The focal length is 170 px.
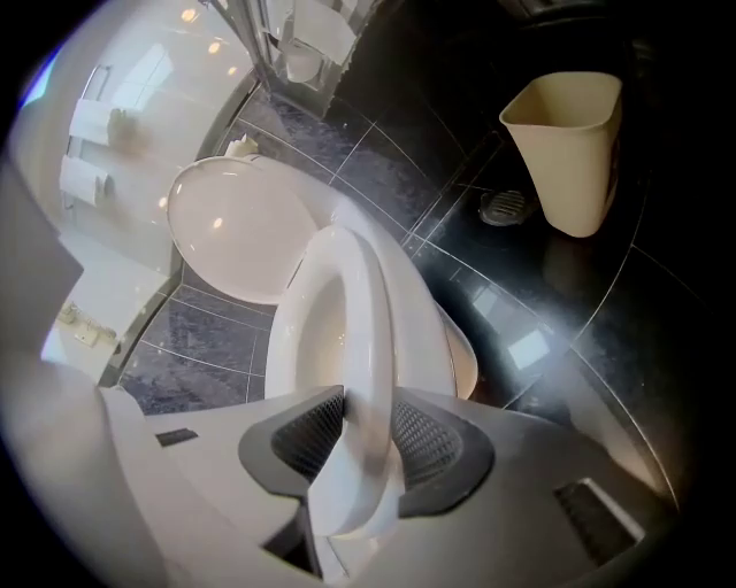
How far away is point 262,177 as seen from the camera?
0.30 meters

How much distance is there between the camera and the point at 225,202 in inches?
12.42

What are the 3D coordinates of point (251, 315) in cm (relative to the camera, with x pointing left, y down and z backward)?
(54.8, 6.9, -72.1)

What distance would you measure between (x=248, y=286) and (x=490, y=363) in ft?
2.19

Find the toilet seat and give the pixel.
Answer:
[370,309]

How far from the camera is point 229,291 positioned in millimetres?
420

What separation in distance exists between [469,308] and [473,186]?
1.625 ft

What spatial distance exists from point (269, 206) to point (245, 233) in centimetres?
9.6

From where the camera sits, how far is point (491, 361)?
0.37 metres

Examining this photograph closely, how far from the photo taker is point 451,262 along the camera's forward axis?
54.8cm

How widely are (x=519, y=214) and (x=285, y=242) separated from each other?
66.3 cm

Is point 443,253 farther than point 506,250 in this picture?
Yes

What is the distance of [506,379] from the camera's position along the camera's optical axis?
12.81 inches

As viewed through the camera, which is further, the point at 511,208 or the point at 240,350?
the point at 240,350

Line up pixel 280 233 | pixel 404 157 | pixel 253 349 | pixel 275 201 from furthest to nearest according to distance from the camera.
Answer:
pixel 253 349
pixel 404 157
pixel 280 233
pixel 275 201

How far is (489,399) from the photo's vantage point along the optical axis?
1.113ft

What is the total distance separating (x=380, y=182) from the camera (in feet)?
1.92

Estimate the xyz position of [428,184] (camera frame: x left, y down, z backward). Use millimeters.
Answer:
(-252, -491, -632)
